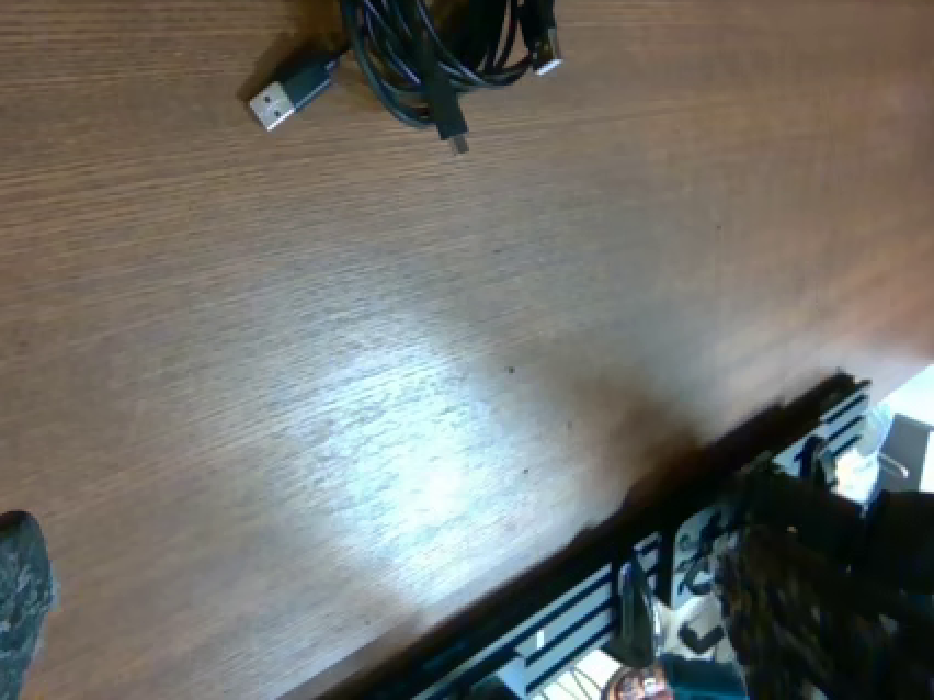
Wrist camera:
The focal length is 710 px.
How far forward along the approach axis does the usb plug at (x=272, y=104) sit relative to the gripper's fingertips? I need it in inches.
It's 7.2 in.

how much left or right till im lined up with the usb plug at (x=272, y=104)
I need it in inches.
Something like 1.7 in left.

